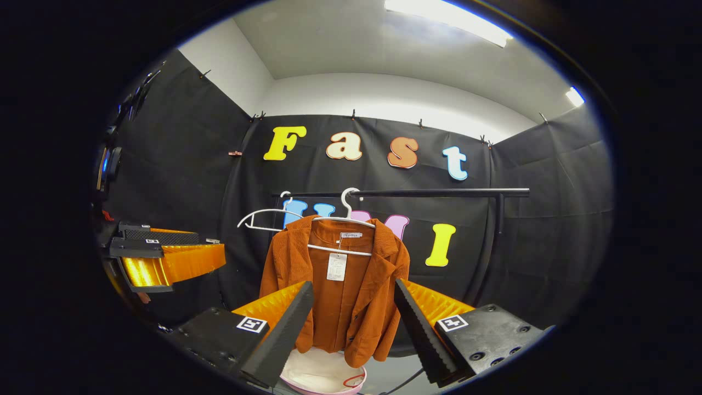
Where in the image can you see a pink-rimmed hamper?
(323, 376)

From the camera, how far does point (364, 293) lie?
422 millimetres

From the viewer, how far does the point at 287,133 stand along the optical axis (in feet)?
3.621

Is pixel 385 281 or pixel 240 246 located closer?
pixel 385 281

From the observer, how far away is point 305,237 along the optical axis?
42.5cm

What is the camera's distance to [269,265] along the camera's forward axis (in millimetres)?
403

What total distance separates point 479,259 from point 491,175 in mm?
725

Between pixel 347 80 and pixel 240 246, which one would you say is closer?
pixel 240 246

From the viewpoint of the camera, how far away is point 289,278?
384 mm

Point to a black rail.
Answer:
[439,192]

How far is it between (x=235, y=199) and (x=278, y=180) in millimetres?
358

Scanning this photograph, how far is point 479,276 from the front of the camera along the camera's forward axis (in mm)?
840

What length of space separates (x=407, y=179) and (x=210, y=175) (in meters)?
1.272

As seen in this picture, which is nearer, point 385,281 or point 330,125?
point 385,281

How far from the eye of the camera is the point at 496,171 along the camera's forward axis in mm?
1028

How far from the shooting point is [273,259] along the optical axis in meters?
0.400

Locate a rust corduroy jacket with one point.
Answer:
[340, 293]

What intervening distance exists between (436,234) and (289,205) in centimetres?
89.3

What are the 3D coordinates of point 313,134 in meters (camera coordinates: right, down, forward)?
(-0.274, -0.533, 1.105)

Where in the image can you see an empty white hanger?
(263, 218)

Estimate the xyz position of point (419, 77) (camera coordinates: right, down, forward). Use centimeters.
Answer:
(83.2, -178.4, 153.3)
